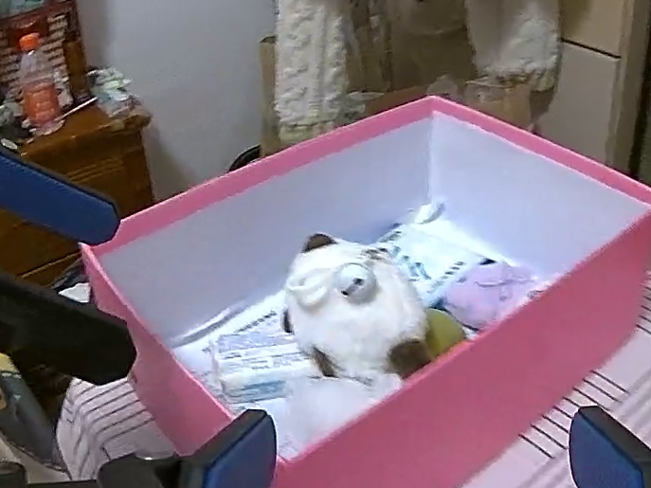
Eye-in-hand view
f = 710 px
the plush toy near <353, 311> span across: 8 centimetres.
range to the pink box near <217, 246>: 44 centimetres.
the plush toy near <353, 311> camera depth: 37 centimetres.
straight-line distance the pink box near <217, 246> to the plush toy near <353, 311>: 12 centimetres.
